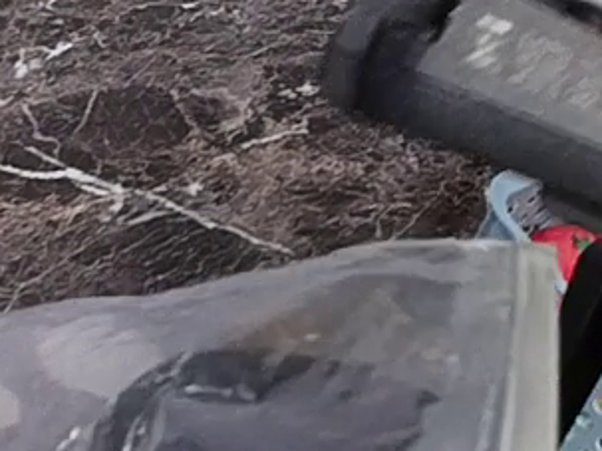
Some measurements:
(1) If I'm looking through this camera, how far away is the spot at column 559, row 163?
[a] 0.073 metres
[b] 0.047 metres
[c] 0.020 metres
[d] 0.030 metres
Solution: [a] 0.073 metres
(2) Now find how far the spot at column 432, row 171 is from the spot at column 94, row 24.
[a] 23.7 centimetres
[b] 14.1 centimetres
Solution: [a] 23.7 centimetres
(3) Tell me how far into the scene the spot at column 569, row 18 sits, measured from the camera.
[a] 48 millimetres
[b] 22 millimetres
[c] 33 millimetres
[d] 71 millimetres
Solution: [d] 71 millimetres
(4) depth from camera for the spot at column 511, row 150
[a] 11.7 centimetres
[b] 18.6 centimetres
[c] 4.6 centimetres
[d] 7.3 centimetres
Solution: [d] 7.3 centimetres
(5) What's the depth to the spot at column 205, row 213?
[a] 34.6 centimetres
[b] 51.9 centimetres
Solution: [a] 34.6 centimetres
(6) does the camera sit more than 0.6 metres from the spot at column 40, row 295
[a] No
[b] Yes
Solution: [a] No
